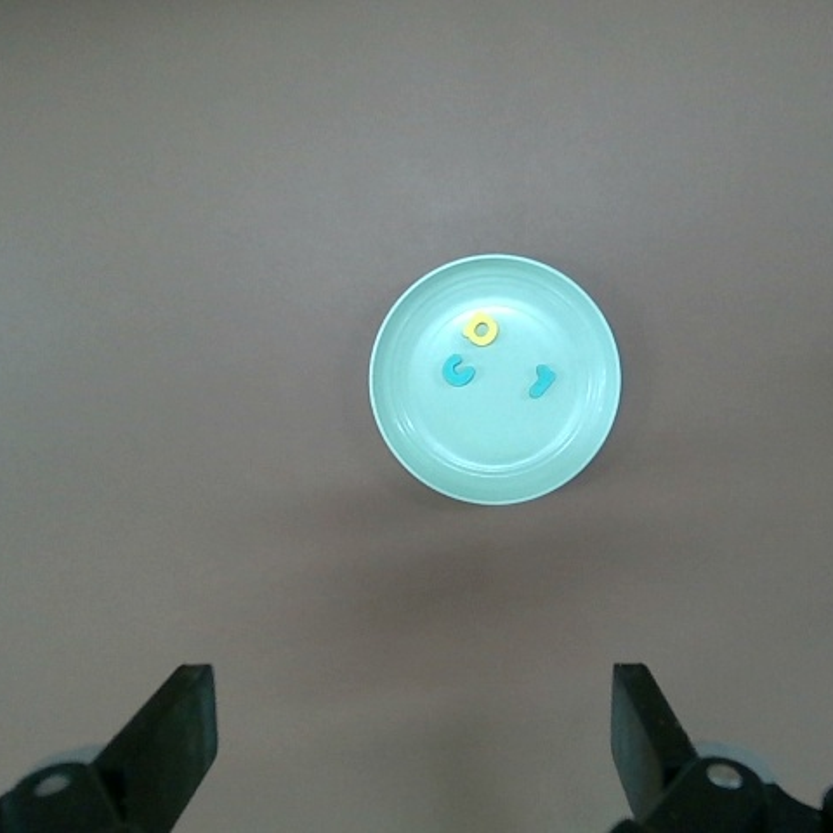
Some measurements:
Which side would I find the green plate @ (488, 443) on relative to my fingers, left or right? -> Right.
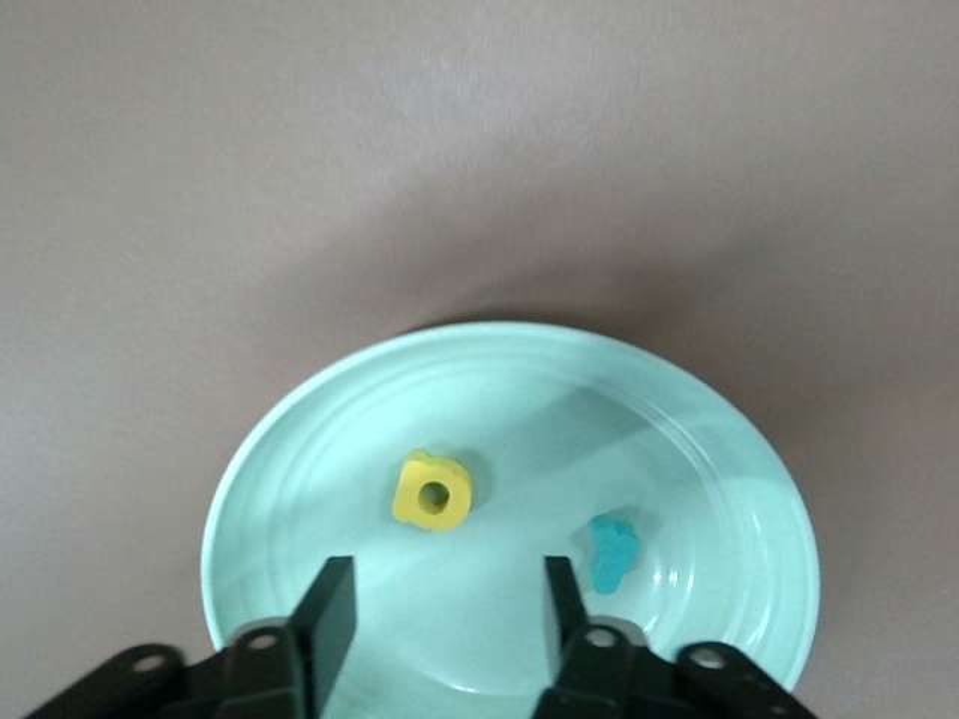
Which side would I find the green plate @ (271, 480) on relative to my fingers, left or right? -> Left.
